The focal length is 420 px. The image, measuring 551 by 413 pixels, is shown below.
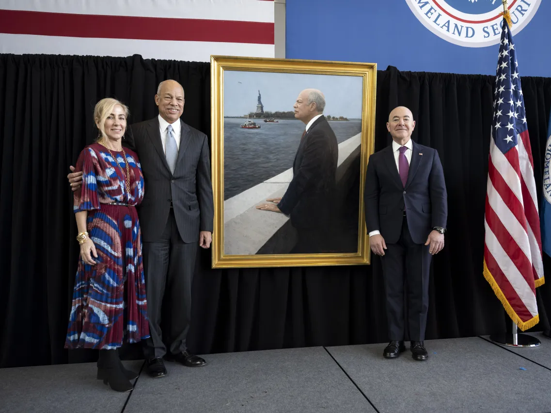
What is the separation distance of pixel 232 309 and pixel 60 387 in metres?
1.13

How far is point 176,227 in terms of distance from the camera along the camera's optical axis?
262cm

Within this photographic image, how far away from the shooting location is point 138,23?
3199 mm

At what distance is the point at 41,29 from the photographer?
3.11 meters

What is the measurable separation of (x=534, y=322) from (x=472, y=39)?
2.35m

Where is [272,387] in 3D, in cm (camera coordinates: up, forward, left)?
(-102, 239, 2)

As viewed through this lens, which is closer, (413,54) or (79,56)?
(79,56)

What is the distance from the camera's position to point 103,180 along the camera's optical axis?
7.50 feet

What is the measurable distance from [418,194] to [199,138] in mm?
1474

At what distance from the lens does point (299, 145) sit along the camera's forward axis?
10.1 feet

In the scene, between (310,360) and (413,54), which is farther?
(413,54)

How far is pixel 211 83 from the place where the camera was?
2.92m

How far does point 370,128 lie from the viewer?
3121 millimetres

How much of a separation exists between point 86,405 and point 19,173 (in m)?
1.57

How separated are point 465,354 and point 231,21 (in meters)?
2.97

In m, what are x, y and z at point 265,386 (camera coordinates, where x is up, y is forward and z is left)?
(-1.02, 2.40, 0.06)

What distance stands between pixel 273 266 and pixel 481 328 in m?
1.72

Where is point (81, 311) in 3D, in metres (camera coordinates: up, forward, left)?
(-0.56, 2.29, 1.04)

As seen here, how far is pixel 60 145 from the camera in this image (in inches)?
112

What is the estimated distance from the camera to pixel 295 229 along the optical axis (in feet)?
10.1
